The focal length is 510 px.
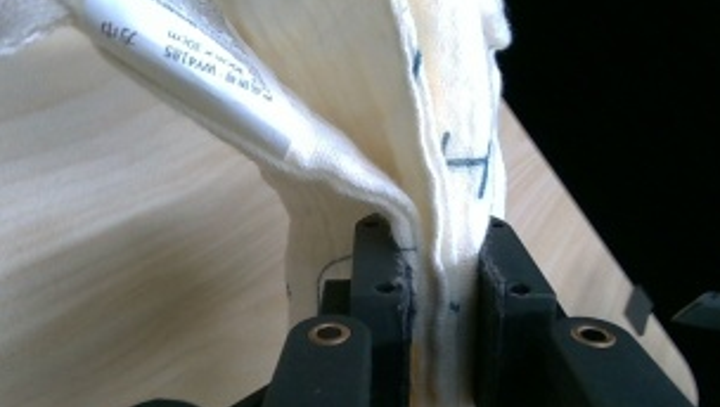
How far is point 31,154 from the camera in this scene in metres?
0.168

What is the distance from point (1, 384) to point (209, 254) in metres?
0.073

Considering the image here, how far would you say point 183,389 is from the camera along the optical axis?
0.162m

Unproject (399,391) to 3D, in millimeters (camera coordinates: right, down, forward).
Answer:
(6, 30, 80)

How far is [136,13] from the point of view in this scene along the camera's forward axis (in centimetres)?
7.8

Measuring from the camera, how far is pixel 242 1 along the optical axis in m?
0.096

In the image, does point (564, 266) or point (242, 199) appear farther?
point (564, 266)

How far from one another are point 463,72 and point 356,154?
0.079ft

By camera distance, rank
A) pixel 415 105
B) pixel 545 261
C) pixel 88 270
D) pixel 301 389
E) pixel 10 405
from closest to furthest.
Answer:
1. pixel 301 389
2. pixel 415 105
3. pixel 10 405
4. pixel 88 270
5. pixel 545 261

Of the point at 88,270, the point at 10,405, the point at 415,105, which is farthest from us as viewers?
the point at 88,270

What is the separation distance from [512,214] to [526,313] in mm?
269

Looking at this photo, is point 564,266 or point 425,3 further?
point 564,266

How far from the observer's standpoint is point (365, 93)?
0.091 metres

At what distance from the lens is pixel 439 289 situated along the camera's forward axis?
8.7cm

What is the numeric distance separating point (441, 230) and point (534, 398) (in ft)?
0.101

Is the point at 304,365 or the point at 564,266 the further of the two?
the point at 564,266

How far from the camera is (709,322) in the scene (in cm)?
26.5

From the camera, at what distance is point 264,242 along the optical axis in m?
0.207

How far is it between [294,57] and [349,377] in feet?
0.195

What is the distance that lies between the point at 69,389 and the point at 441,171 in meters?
0.125

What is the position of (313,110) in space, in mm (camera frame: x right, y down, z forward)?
(-8, -17, 97)

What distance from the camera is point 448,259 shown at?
88 mm

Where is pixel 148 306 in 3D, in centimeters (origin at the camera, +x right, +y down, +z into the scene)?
(-6.9, 3.4, 16.8)
